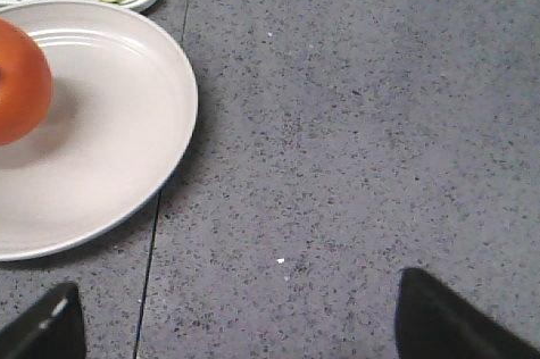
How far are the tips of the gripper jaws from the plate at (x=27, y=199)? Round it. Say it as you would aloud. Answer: Twenty-five centimetres.
